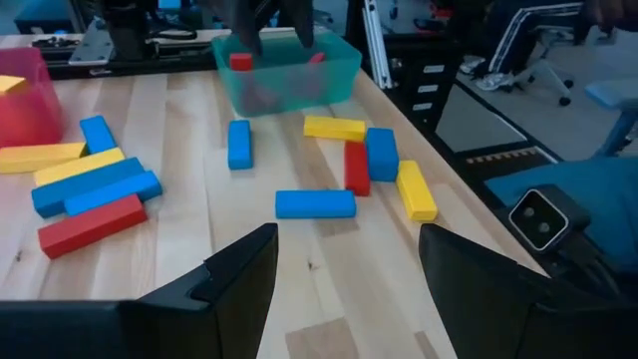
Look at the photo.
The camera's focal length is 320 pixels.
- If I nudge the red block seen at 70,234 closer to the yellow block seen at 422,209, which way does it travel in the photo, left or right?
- right
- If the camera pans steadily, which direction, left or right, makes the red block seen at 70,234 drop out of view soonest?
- right
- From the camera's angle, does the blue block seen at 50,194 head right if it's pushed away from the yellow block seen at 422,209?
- no
